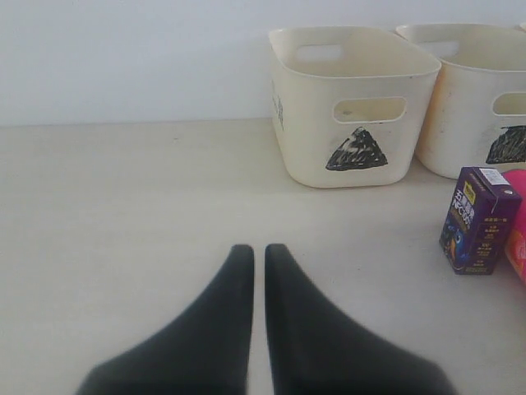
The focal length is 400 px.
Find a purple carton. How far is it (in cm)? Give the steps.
Pixel: (482, 219)
Edges: (461, 274), (496, 169)
Apparent span = sqrt((496 - 461)^2 + (274 - 169)^2) = 111 px
Actual span: about 9.9 cm
Depth = focal length * actual span / apparent span = 400 * 9.9 / 111 = 35.7 cm
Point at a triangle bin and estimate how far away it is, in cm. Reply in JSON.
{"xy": [303, 123], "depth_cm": 45.4}
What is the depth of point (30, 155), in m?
0.589
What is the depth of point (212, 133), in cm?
64.7
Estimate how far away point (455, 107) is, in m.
0.466
